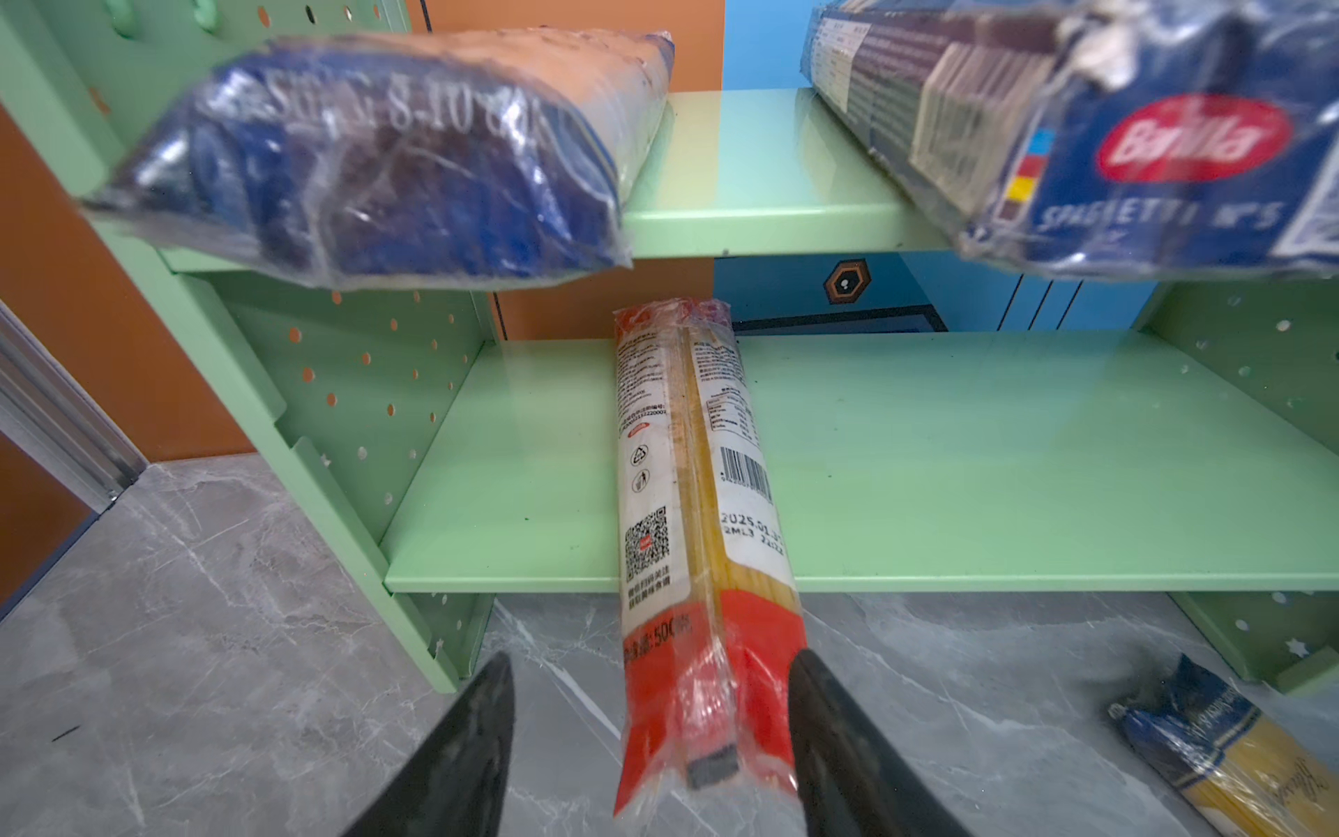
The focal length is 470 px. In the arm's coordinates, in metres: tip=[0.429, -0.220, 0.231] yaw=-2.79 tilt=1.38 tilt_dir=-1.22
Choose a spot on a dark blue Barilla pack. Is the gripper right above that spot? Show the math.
Dark blue Barilla pack: at (1099, 137)
Spot straight below the gripper: (649, 805)
Offset right in the picture ≈ 0.066 m
Offset up in the picture ≈ 0.031 m
Picture right, in the arm's axes = (cos(yaw), sin(yaw)) = (cos(-2.79), sin(-2.79)) = (-0.939, -0.344)
Picture up, in the arm's axes = (-sin(yaw), cos(yaw)) = (0.344, -0.939)
Move = offset right × picture right + offset up × picture up = 0.066 × (-0.939, -0.344) + 0.031 × (0.344, -0.939) = (-0.051, -0.052) m
Target = tip + move = (0.429, -0.220) + (-0.051, -0.052) = (0.378, -0.272) m
Distance to move = √((-0.051)² + (-0.052)²) = 0.073 m
Lined up (within 0.02 m)? 0.073 ≥ 0.02, so no
